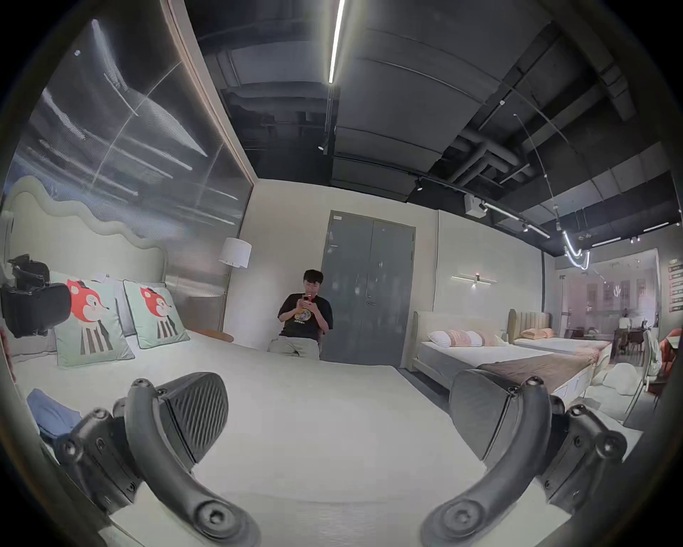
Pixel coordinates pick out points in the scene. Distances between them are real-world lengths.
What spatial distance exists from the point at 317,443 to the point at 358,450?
12.1 centimetres

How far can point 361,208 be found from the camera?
3.203 metres

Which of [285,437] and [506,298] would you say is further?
[506,298]

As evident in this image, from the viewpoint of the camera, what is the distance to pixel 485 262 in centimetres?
330.0

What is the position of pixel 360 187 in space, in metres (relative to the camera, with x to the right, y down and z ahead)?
(0.317, -1.426, 3.123)

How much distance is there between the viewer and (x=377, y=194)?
3222mm

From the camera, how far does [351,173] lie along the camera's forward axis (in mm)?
2800

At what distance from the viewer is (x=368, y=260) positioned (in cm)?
311.6

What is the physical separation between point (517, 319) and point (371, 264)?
3.359 m

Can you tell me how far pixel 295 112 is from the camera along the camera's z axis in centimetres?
257.2

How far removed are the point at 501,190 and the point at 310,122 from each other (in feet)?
13.668

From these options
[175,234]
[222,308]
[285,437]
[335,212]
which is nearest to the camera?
[285,437]

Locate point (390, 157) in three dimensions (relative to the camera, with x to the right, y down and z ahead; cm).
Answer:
(63.4, -151.0, 228.6)

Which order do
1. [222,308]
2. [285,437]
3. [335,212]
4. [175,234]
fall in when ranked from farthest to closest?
[335,212], [222,308], [175,234], [285,437]

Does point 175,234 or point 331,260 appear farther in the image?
point 331,260

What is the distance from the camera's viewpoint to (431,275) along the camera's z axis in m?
3.178

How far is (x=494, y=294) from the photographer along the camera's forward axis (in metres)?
3.233

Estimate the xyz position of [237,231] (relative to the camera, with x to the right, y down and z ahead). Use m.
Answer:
(-1.629, -0.675, 2.861)

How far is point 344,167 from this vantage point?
2.692m

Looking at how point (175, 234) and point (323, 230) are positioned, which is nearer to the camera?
point (175, 234)

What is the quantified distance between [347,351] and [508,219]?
4152 mm

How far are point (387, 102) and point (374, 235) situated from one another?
200.7 centimetres

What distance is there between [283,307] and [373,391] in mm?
1313
